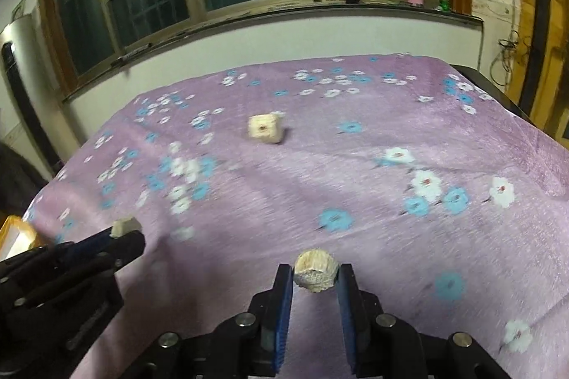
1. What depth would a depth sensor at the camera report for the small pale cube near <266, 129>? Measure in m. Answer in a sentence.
The range from the camera to the small pale cube near <266, 129> is 0.238 m.
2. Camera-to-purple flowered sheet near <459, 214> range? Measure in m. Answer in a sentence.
Looking through the camera, the purple flowered sheet is about 0.164 m away.
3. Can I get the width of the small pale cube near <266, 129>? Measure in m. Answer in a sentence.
Measured across, the small pale cube near <266, 129> comes to 0.035 m.
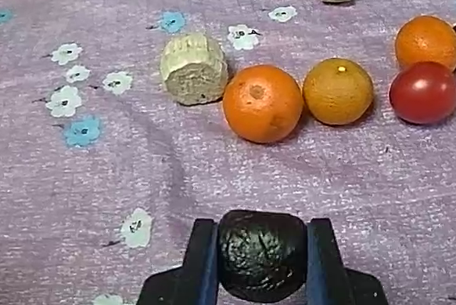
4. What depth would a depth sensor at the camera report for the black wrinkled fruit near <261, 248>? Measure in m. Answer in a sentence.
The range from the camera to the black wrinkled fruit near <261, 248> is 0.104 m.
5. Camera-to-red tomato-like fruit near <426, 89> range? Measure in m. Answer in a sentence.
Looking through the camera, the red tomato-like fruit near <426, 89> is about 0.199 m away.
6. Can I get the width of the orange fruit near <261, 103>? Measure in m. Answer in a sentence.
Measured across, the orange fruit near <261, 103> comes to 0.034 m.
